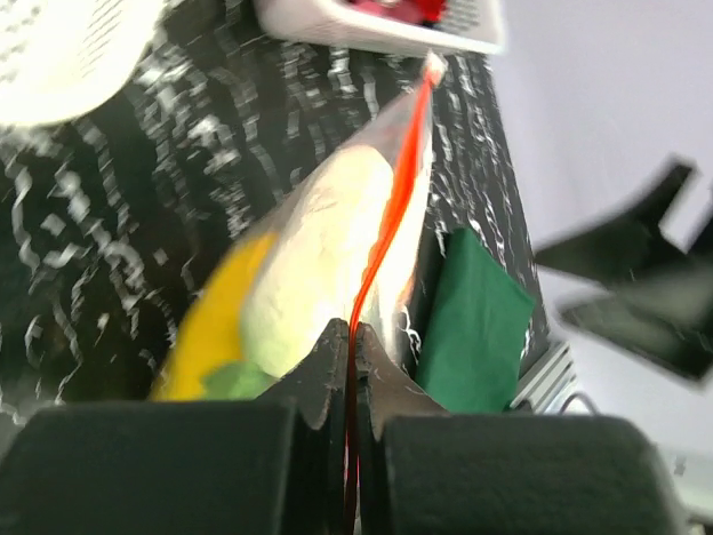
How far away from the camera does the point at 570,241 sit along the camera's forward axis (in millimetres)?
321

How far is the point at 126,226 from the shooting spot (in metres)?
0.313

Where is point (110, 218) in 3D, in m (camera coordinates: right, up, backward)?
(-0.169, 0.033, -0.306)

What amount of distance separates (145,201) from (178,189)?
2.8cm

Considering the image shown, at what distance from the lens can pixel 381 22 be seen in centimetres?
37.7

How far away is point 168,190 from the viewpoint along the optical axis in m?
0.338

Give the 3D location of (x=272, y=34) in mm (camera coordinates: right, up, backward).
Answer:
(-80, 221, -424)

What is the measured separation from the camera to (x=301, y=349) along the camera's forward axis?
167 mm

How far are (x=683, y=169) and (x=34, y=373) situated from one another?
1.435 feet

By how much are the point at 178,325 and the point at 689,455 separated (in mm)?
555

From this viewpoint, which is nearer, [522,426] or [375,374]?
[522,426]

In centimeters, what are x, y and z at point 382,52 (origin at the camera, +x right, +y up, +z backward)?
(3.1, 26.2, -54.1)

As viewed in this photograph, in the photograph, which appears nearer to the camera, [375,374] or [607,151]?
[375,374]

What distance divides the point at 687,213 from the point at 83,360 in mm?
805

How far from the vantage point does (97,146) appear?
306 millimetres

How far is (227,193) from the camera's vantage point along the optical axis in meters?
0.373

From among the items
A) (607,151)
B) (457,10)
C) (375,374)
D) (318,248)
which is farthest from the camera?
(607,151)

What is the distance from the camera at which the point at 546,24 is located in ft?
2.425

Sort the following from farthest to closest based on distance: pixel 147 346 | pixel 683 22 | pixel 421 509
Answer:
1. pixel 683 22
2. pixel 147 346
3. pixel 421 509

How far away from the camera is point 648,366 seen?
781 millimetres

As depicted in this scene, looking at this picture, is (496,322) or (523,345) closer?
(496,322)

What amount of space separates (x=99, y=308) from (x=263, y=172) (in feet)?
0.585

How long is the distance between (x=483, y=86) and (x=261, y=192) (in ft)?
1.683
